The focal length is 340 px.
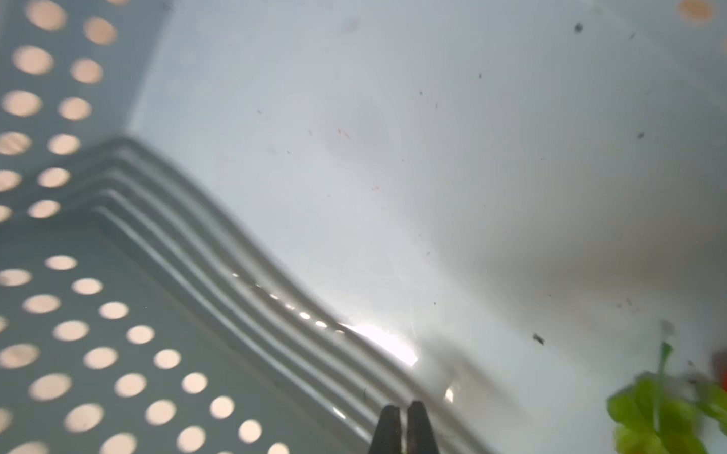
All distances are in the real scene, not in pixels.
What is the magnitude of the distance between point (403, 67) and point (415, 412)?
10.2 centimetres

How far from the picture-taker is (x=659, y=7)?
94mm

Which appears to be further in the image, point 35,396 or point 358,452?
point 358,452

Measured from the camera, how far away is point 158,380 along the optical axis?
0.454 ft

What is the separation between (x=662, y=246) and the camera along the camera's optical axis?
0.11 metres

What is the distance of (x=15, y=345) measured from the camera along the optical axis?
0.410 ft

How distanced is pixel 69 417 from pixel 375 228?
11.8cm

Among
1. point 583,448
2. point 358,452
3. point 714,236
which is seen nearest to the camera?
point 714,236

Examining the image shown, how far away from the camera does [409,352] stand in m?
0.14

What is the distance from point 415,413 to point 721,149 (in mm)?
119

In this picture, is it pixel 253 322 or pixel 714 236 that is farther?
pixel 253 322

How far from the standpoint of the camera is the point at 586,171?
0.354ft

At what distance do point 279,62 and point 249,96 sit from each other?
0.02 m

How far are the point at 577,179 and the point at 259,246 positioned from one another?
122mm

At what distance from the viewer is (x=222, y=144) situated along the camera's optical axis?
0.14 meters

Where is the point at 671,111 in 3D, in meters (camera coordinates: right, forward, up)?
(0.096, 0.099, 0.033)

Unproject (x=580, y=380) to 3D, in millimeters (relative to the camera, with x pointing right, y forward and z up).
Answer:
(82, 120, -54)

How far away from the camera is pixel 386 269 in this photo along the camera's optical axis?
0.433 feet

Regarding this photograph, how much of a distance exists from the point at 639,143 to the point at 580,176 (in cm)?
1.9

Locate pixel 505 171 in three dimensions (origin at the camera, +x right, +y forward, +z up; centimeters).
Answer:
(5.0, 11.5, 1.8)

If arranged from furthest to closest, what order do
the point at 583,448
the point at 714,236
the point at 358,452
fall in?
the point at 358,452
the point at 583,448
the point at 714,236

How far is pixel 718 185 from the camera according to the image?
0.10 metres

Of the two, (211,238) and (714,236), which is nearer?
(714,236)
